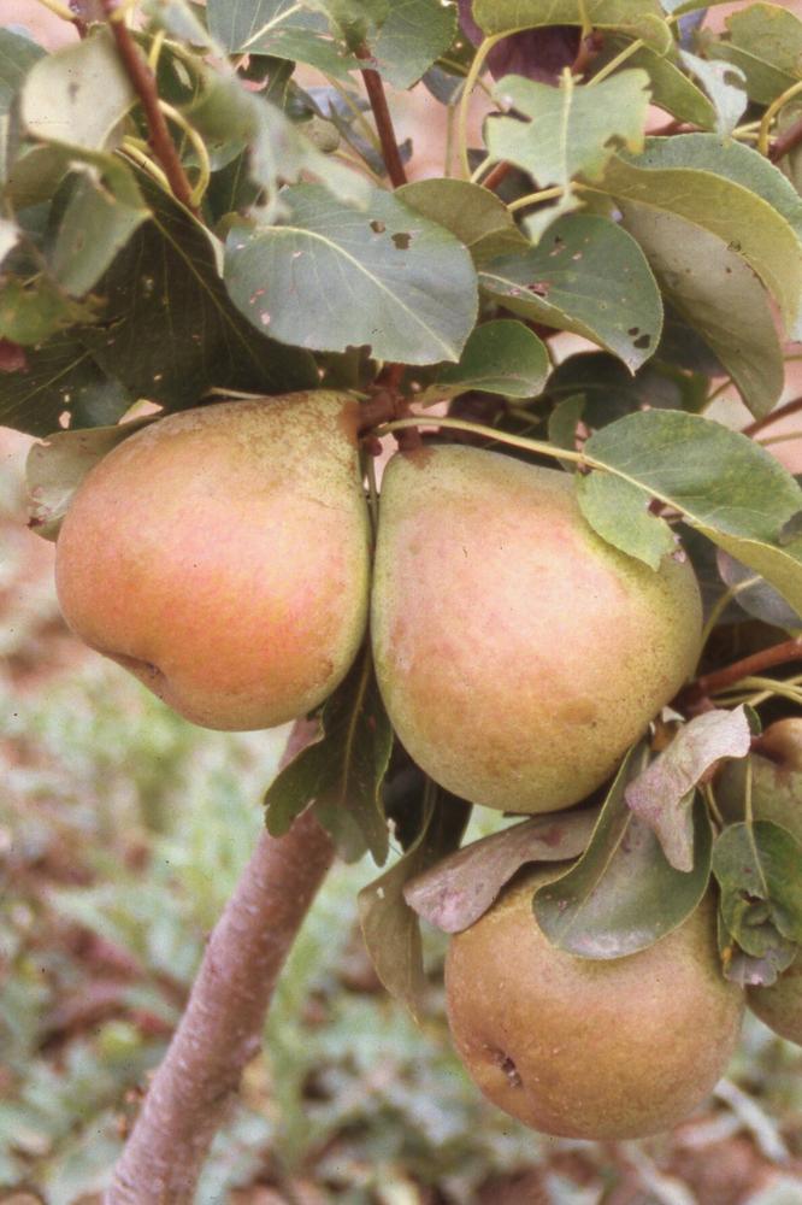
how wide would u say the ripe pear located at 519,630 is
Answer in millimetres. approx. 70mm
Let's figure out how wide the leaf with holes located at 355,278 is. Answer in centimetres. approx. 3.4cm
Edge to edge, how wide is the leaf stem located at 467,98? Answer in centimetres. approx. 0.2cm
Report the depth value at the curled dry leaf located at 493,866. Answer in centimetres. approx. 47.0cm
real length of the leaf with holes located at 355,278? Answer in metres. approx. 0.052m
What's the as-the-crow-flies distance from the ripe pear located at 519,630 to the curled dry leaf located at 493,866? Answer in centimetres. approx. 6.6cm
